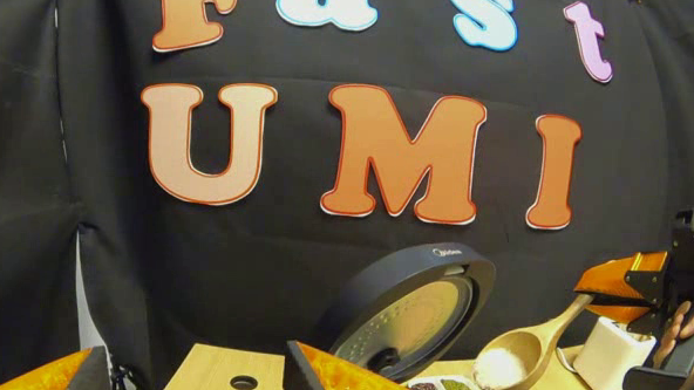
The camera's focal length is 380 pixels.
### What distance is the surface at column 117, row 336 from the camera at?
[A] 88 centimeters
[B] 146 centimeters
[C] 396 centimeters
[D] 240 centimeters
[A]

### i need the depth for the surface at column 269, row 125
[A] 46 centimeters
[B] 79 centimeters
[B]

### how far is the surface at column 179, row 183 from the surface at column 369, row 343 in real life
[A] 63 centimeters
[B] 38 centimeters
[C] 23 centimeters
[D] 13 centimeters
[A]

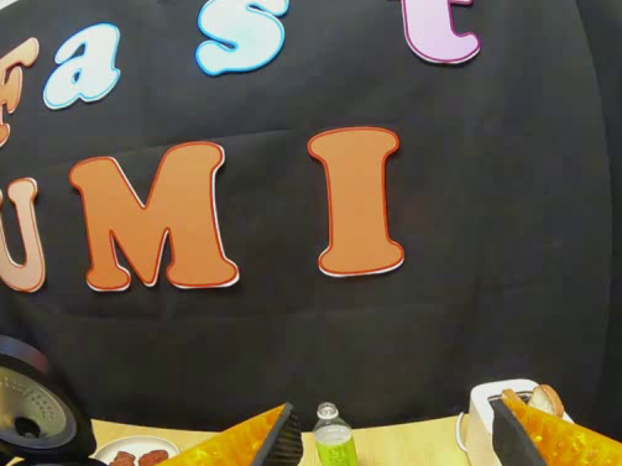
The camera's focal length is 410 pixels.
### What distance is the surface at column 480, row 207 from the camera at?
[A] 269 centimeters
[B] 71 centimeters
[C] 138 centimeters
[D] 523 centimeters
[B]

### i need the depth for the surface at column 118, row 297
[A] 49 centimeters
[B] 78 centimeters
[B]

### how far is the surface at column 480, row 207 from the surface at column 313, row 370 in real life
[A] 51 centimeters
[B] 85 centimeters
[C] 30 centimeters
[A]

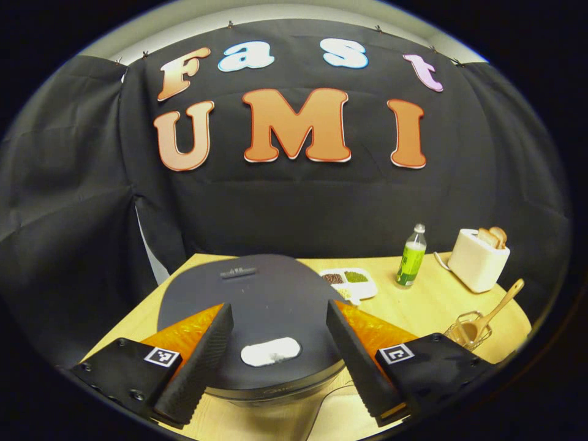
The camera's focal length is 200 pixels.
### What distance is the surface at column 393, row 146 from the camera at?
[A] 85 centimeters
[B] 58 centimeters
[B]

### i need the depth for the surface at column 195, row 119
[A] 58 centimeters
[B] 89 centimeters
[A]

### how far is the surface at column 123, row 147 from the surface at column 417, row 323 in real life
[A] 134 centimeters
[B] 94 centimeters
[A]

